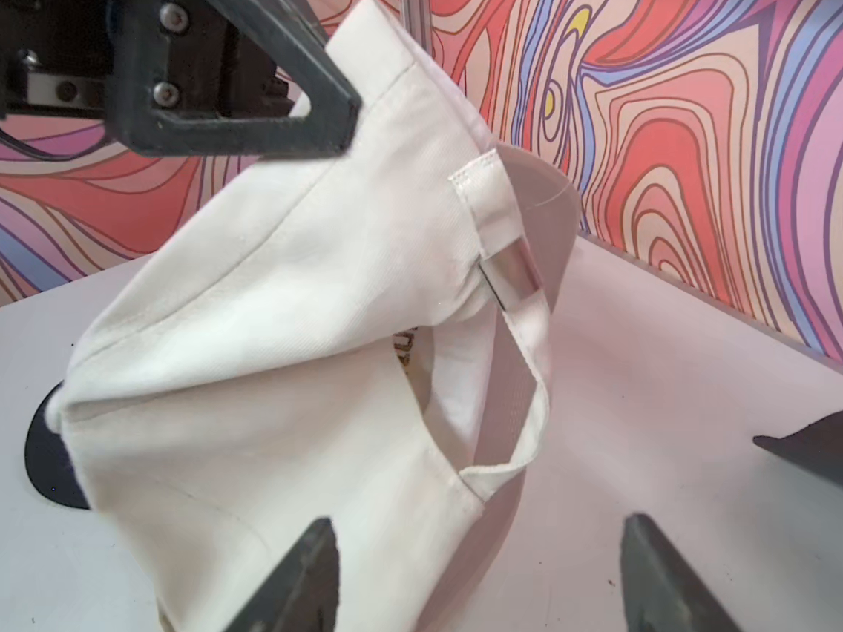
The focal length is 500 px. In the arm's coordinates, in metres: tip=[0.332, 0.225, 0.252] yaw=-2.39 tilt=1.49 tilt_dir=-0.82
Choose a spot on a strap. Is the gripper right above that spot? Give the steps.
Strap: at (481, 179)
Spot straight below the gripper: below the image
Error right in the image ≈ -0.004 m
Error up in the image ≈ 0.078 m
Image right, in the arm's axes = (cos(yaw), sin(yaw)) = (cos(-2.39), sin(-2.39)) = (-0.731, -0.683)
Image up, in the arm's axes = (-sin(yaw), cos(yaw)) = (0.683, -0.731)
Move = error right * image right + error up * image up = -0.004 * (-0.731, -0.683) + 0.078 * (0.683, -0.731) = (0.056, -0.054) m
Goal = tip + move = (0.332, 0.225) + (0.056, -0.054) = (0.388, 0.171) m
Length of the move = sqrt(0.056^2 + (-0.054)^2) = 0.078 m
Lined up (within 0.02 m)? 0.078 >= 0.02, so no
